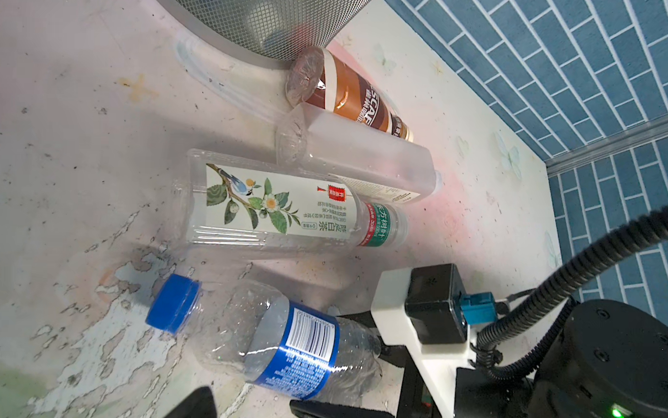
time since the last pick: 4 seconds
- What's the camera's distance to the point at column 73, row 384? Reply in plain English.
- 19.7 cm from the camera.
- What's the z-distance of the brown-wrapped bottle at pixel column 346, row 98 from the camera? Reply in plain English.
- Approximately 30.7 cm.
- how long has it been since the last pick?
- 4 seconds
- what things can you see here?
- a few plastic bottles, a mesh container, blue tiles and part of a robot gripper with a black hose.
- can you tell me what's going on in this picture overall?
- several plastic bottles are lying on their sides on a worn, stained pale surface, near a metal mesh container. part of a robot gripper with black cabling reaches in from the lower right. there's blue brick-patterned tile in the background.
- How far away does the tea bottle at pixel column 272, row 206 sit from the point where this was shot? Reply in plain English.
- About 22.6 cm.
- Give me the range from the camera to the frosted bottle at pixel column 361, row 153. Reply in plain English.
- It's about 30.3 cm away.
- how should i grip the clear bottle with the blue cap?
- gently, so it doesn't crumple
